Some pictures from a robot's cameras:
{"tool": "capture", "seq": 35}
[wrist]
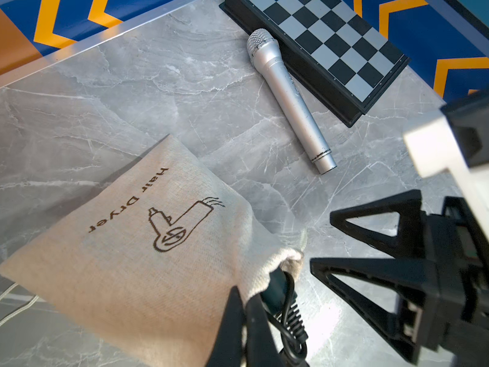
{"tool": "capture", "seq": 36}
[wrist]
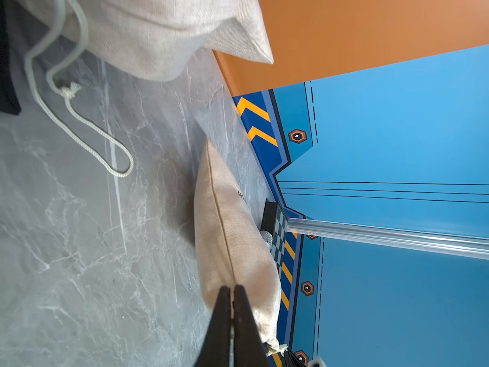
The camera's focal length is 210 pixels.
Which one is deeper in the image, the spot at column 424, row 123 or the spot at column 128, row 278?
The spot at column 424, row 123
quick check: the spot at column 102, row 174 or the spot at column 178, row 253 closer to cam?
The spot at column 102, row 174
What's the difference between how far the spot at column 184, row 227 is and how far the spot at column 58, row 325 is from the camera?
139 millimetres
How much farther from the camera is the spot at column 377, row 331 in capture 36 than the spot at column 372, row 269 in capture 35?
511 millimetres
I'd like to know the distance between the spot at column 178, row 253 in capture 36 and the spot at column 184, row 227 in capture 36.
34 millimetres
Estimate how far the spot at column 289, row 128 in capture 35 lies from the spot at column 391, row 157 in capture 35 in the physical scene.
179 millimetres
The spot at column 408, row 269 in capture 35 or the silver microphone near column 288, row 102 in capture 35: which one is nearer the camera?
The spot at column 408, row 269 in capture 35
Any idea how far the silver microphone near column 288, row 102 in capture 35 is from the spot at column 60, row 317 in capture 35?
376 millimetres
